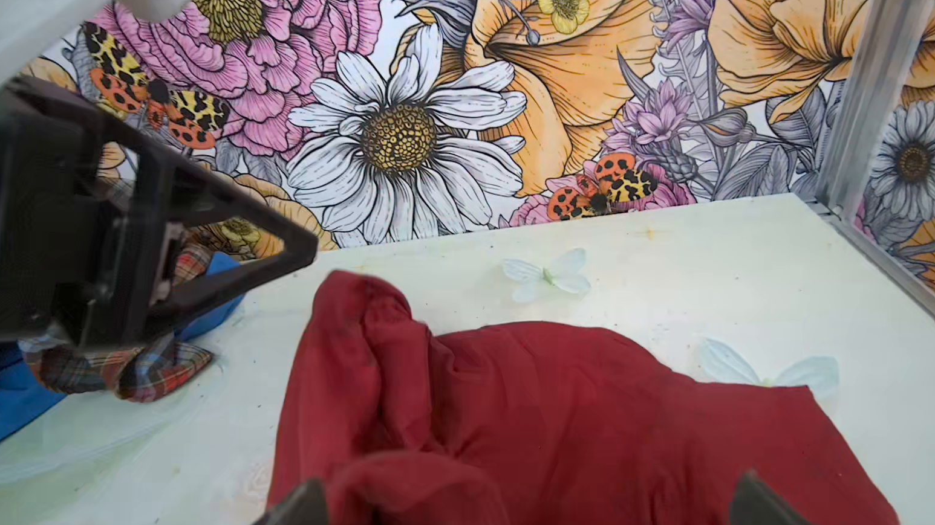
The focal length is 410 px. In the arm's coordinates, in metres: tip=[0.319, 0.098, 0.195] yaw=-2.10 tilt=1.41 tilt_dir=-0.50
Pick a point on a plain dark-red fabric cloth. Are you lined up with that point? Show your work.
Plain dark-red fabric cloth: pixel (528, 468)
Going straight down, the gripper lands: below the picture
Error right in the picture ≈ -0.023 m
Error up in the picture ≈ 0.106 m
Picture right, in the arm's axes = (cos(yaw), sin(yaw)) = (cos(-2.10), sin(-2.10)) = (-0.505, -0.863)
Picture up, in the arm's axes = (-sin(yaw), cos(yaw)) = (0.863, -0.505)
Move = error right · picture right + error up · picture up = -0.023 · (-0.505, -0.863) + 0.106 · (0.863, -0.505) = (0.103, -0.034) m
New position = tip + move = (0.319, 0.098) + (0.103, -0.034) = (0.422, 0.064) m
Distance to move = √(0.103² + (-0.034)²) = 0.108 m
Lined up (within 0.02 m)? 0.108 ≥ 0.02, so no
